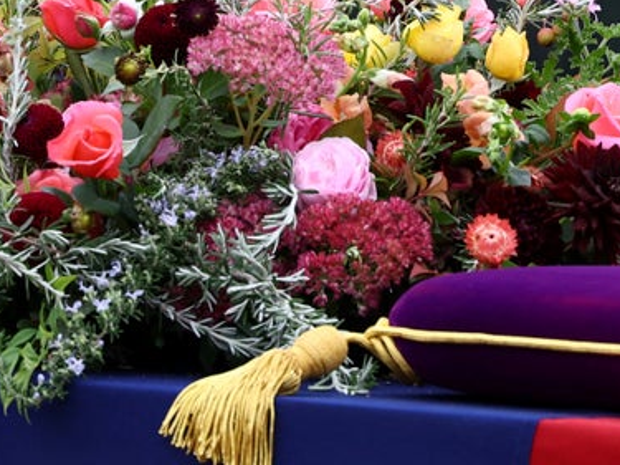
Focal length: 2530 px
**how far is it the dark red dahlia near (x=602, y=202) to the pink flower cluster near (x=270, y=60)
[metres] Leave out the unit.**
0.28

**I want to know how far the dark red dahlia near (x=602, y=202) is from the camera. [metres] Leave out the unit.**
1.92

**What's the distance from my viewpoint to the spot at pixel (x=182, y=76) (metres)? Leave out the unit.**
1.90

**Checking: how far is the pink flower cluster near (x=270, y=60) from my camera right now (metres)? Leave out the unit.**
1.87

